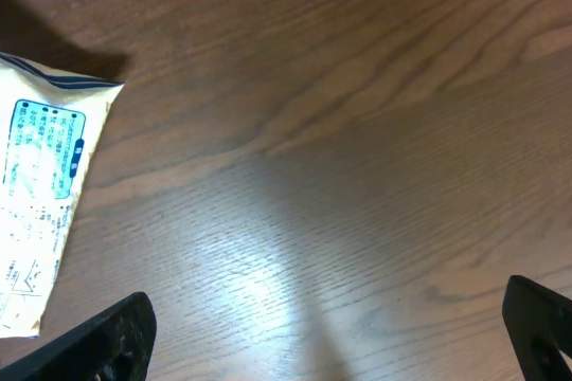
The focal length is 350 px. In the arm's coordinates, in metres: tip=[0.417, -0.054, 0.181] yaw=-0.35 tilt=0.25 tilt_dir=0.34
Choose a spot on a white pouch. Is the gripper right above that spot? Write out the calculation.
White pouch: pixel (36, 212)
Spot straight below the gripper: (275, 170)
Offset right in the picture ≈ -0.155 m
Offset up in the picture ≈ -0.014 m
Picture right, in the arm's axes = (cos(yaw), sin(yaw)) = (cos(-0.35), sin(-0.35)) = (0.939, -0.343)
Picture up, in the arm's axes = (-sin(yaw), cos(yaw)) = (0.343, 0.939)
Move = offset right * picture right + offset up * picture up = -0.155 * (0.939, -0.343) + (-0.014) * (0.343, 0.939) = (-0.150, 0.040) m
New position = tip + move = (0.417, -0.054) + (-0.150, 0.040) = (0.267, -0.014) m
Distance to move = sqrt((-0.150)^2 + 0.040^2) = 0.155 m
Lined up (within 0.02 m)? 0.155 >= 0.02, so no
